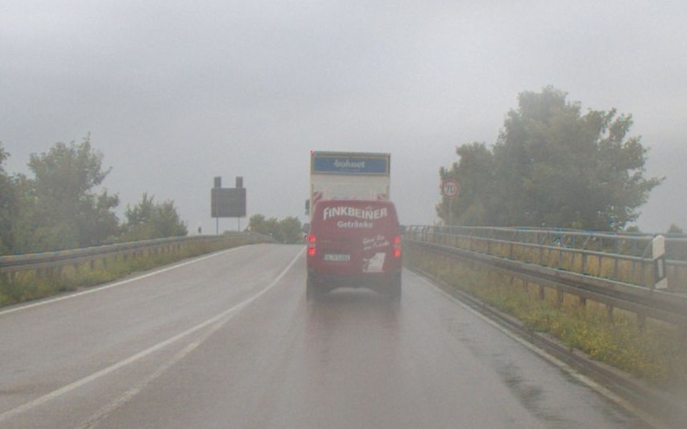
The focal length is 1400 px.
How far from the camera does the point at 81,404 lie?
12.0 metres

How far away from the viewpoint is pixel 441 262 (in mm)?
41673

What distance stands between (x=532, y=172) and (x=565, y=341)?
149ft

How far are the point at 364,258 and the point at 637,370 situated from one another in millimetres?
12678

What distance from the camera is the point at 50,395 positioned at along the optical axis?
1250 cm

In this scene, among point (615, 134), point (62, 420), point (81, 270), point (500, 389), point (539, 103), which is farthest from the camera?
point (539, 103)

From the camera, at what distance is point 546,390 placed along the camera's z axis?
13.4 metres

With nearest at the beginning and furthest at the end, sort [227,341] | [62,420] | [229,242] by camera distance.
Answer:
[62,420]
[227,341]
[229,242]

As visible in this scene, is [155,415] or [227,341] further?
[227,341]

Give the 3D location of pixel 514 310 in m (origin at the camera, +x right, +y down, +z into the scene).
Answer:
(2.83, 1.51, 23.02)

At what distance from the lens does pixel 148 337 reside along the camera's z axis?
18.4 metres

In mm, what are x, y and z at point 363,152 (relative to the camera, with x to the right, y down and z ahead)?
(644, -1832, 44084)

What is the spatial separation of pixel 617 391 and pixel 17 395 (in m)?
6.12

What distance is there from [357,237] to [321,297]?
1283 mm

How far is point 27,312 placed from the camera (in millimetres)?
23574

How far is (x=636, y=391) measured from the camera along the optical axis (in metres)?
13.0

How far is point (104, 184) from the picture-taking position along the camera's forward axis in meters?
59.5

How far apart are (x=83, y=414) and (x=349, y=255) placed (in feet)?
49.4

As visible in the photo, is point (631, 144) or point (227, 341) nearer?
point (227, 341)

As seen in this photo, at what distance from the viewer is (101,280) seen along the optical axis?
33.0 meters

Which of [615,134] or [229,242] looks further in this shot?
[229,242]

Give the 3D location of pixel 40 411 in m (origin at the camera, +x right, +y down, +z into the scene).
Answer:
(-2.48, 1.54, 11.58)

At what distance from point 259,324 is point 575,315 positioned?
15.5 feet
